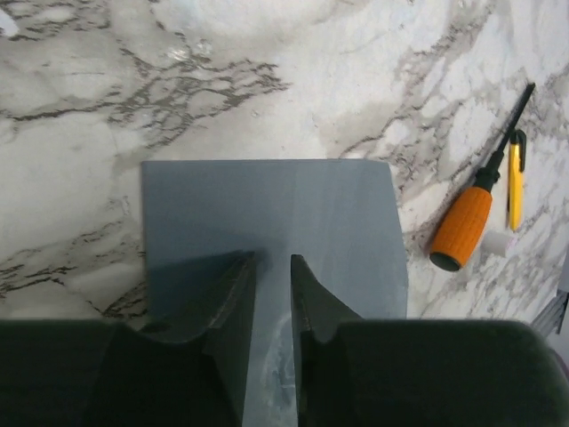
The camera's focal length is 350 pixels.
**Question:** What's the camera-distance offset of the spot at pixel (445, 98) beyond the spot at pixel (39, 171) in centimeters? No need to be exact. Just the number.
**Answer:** 12

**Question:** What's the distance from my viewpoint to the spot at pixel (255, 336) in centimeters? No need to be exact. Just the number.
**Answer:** 17

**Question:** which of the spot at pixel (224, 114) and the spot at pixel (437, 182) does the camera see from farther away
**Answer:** spot at pixel (437, 182)

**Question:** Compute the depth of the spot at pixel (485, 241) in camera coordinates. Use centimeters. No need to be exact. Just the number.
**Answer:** 32

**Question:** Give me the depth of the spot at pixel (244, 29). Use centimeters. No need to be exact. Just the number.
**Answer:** 13

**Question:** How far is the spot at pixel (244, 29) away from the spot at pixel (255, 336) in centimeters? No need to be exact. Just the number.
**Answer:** 13

